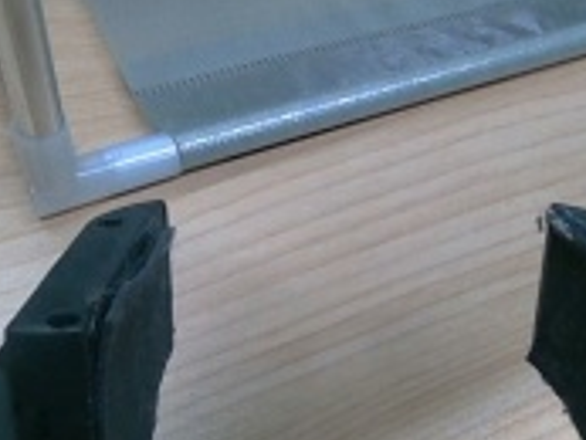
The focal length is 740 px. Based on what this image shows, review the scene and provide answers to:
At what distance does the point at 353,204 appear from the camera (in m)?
0.185

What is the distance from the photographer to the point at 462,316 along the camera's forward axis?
171 mm

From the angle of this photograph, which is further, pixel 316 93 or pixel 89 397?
pixel 316 93

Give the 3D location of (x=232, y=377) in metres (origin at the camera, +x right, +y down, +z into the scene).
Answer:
(-0.013, 0.033, 0.156)

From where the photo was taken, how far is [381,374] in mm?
160

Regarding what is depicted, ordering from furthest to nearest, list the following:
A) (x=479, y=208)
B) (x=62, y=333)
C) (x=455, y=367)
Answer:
1. (x=479, y=208)
2. (x=455, y=367)
3. (x=62, y=333)

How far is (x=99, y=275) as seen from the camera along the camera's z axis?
8.1cm

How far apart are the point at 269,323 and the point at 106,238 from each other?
78 millimetres

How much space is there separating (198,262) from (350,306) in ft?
0.120

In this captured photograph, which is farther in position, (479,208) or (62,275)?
(479,208)

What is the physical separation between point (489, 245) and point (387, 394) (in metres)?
0.050

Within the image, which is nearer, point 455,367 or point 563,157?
point 455,367

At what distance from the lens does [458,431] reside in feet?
0.507

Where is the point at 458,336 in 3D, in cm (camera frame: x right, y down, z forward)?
(3.8, 2.7, 16.8)

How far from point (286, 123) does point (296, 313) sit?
0.052 metres

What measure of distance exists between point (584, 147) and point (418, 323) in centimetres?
8.0

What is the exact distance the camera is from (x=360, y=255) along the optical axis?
0.177m

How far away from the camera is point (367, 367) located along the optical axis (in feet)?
0.526

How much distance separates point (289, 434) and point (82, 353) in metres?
0.087

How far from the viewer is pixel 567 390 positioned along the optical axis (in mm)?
96

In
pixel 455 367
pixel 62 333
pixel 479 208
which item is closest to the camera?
pixel 62 333

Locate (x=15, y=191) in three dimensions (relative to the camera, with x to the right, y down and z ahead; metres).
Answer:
(-0.068, -0.007, 0.178)

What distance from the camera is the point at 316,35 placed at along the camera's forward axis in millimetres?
221
